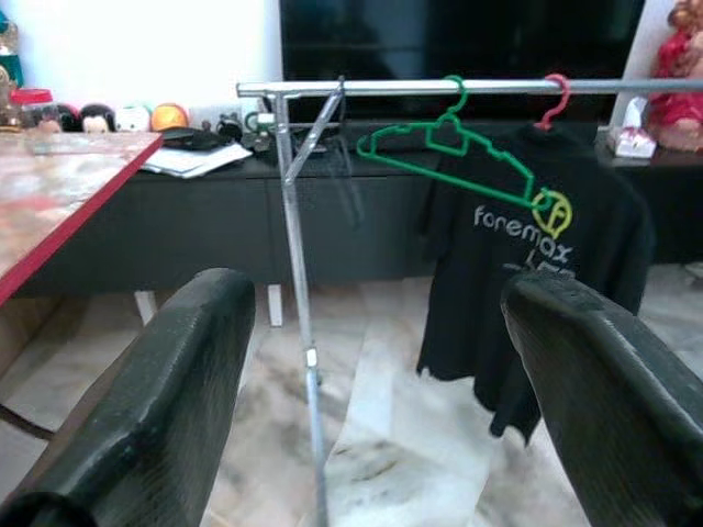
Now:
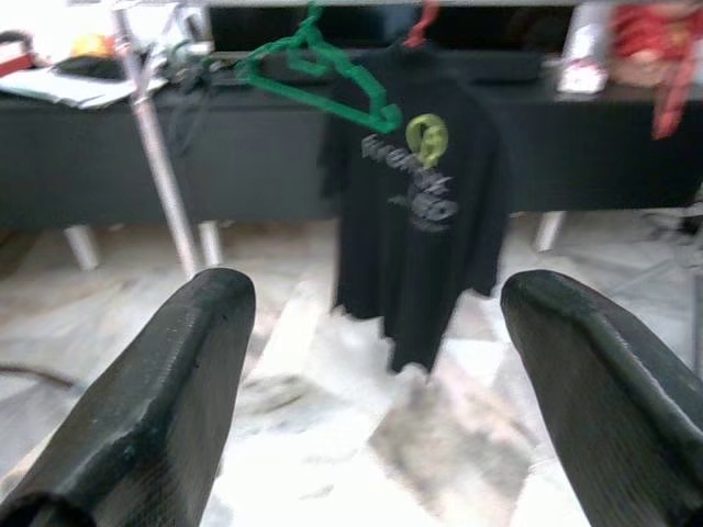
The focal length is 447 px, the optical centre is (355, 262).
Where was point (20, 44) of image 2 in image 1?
[105, 118]
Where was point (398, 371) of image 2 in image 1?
[499, 435]
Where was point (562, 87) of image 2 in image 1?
[620, 152]
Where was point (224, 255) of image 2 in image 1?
[285, 315]
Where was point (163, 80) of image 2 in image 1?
[247, 151]
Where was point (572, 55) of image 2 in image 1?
[624, 123]
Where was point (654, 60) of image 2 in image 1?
[698, 127]
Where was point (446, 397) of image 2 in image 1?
[542, 460]
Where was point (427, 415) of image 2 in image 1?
[528, 479]
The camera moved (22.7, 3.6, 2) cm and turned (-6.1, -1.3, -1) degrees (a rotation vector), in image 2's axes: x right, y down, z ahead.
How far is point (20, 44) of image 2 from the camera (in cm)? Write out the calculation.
Same point in image 1: (105, 118)
Lens distortion: small
With the camera's turn undone = (105, 118) rotated by (6.1, 1.3, 1) degrees = (111, 61)
Parallax in x = 111 − 20 = 91 px
Pixels from centre = 111 − 355 = -244 px
Depth = (focal length × move right − pixels from centre × move ahead) / parallax = (447 × 22.7 − (-244) × 2) / 91 = (10146.9 − (-488)) / 91 = 10634.9 / 91 = 116.9 cm
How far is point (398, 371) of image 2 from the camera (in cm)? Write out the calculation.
Same point in image 1: (499, 435)
Lens distortion: small
With the camera's turn undone = (499, 435) rotated by (6.1, 1.3, 1) degrees = (503, 386)
Parallax in x = 503 − 398 = 105 px
Pixels from centre = 503 − 355 = 148 px
Depth = (focal length × move right − pixels from centre × move ahead) / parallax = (447 × 22.7 − 148 × 2) / 105 = (10146.9 − 296) / 105 = 9850.9 / 105 = 93.8 cm
